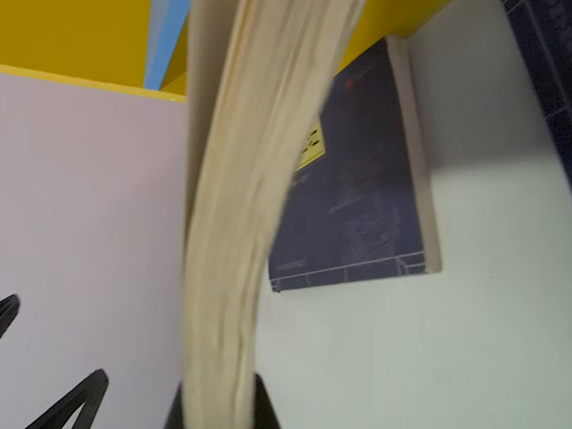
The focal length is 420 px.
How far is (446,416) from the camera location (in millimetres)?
225

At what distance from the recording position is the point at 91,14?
0.289m

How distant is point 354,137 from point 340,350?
0.134 metres

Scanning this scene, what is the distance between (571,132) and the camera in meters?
0.170

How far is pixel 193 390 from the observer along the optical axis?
70 millimetres

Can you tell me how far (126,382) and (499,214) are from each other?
518 millimetres

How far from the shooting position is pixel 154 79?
0.962ft

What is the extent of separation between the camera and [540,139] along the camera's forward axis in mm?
184

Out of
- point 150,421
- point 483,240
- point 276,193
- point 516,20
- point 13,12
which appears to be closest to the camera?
point 276,193

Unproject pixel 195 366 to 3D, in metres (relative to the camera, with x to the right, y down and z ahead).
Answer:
(-0.015, 0.023, 0.069)

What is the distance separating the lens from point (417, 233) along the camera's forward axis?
235 mm

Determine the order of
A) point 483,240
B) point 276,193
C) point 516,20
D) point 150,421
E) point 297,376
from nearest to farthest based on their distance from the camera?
point 276,193 < point 516,20 < point 483,240 < point 297,376 < point 150,421

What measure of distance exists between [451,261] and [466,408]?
6.0 centimetres

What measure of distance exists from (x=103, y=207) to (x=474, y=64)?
0.501 meters

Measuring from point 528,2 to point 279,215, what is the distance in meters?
0.168

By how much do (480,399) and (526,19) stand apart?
5.94 inches

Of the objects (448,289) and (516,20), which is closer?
(516,20)

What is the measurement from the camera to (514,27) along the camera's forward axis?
0.187 metres

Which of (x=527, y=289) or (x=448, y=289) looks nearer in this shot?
(x=527, y=289)

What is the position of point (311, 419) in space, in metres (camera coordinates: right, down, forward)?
(0.014, 0.138, 0.333)

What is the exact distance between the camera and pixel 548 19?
0.174 m

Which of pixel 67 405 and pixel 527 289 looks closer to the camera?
pixel 527 289

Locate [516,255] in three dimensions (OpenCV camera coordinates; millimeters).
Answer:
(92, 14, 193)
